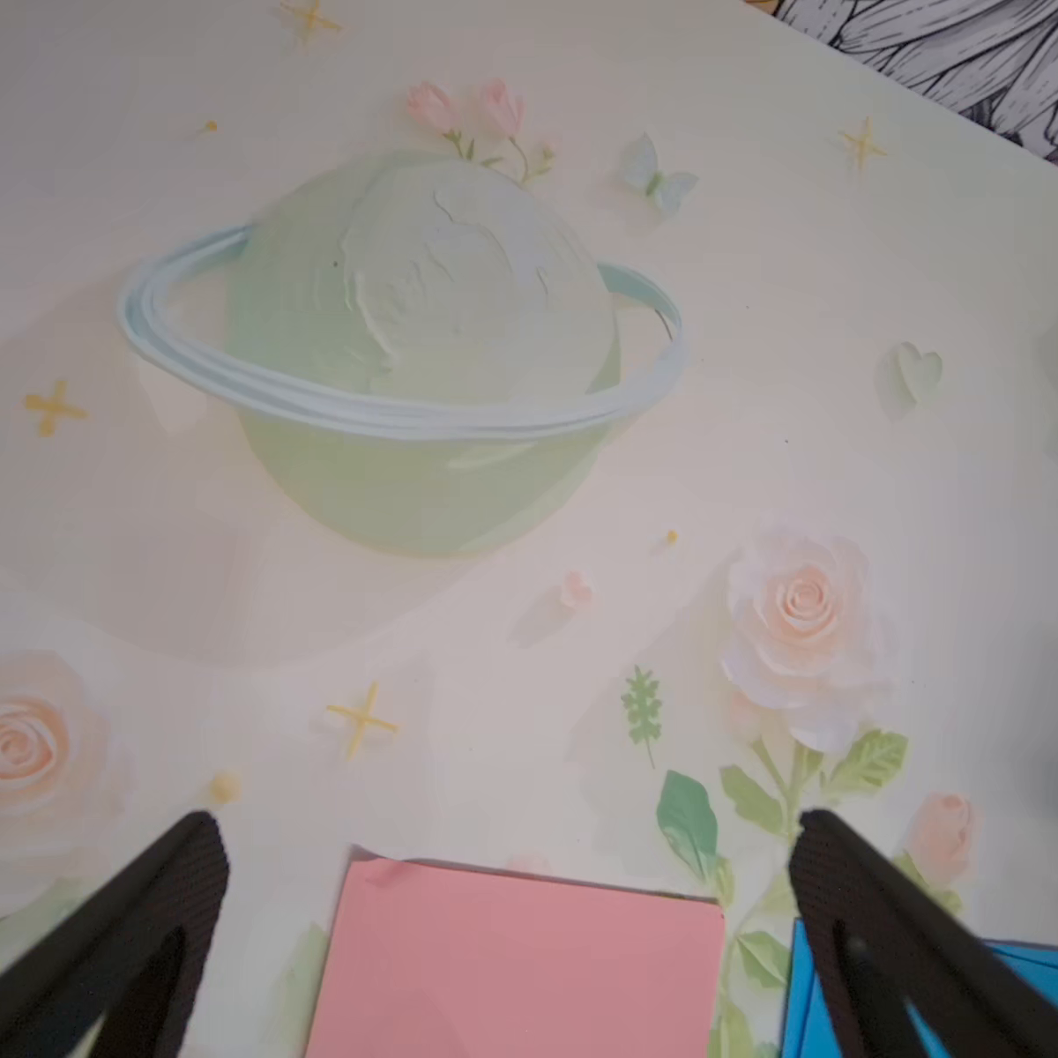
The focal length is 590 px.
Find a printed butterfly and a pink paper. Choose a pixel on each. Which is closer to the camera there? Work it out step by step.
Printed butterfly: pixel (660, 185), depth ≈ 31.8 cm
Pink paper: pixel (478, 964), depth ≈ 26.6 cm
Depths: 26.6 < 31.8
Answer: pink paper
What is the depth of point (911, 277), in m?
0.351
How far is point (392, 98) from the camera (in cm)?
28.9
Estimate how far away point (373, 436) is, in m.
0.276
